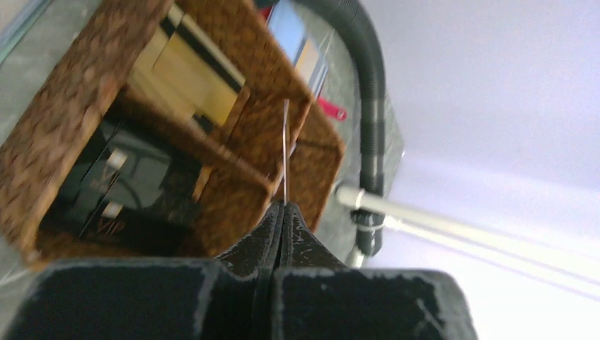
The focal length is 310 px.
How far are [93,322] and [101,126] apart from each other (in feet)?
0.70

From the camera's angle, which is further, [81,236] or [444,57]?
[444,57]

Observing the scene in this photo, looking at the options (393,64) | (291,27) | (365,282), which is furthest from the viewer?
(393,64)

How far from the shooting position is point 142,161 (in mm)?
233

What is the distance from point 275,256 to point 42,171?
0.13 metres

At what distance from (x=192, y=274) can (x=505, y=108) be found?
701 mm

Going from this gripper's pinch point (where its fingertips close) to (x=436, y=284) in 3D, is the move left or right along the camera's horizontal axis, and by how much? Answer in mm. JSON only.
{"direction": "right", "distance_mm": 21}

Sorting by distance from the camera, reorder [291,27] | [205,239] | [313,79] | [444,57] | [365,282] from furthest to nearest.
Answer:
[444,57] > [313,79] > [291,27] > [205,239] > [365,282]

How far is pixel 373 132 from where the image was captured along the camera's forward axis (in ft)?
1.76

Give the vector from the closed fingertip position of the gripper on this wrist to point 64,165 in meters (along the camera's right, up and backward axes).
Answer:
(-0.098, 0.020, 0.016)

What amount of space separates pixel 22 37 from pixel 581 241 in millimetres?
994

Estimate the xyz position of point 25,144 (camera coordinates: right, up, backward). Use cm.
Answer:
(-14.2, 1.4, -15.6)

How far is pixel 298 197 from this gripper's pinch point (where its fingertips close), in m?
0.23

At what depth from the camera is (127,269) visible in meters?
0.03

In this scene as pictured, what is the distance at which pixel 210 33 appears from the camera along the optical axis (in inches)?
10.27

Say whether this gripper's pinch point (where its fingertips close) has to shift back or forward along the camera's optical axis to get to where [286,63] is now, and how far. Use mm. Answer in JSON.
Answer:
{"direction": "forward", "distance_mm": 106}

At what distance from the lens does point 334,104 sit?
49.4 centimetres

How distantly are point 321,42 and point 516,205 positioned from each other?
69.5 cm

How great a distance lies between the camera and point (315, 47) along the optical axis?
401 mm

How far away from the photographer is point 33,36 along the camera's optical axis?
0.571 feet

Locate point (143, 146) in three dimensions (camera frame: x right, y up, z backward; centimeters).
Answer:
(-11.9, 1.9, -23.2)

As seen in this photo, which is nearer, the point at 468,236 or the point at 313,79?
the point at 313,79

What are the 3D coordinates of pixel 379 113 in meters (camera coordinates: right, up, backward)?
(0.139, 0.101, -0.530)

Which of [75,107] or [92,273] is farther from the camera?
[75,107]

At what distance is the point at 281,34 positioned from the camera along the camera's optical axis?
341 mm

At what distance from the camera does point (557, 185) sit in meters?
0.76

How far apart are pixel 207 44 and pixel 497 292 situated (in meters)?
0.83
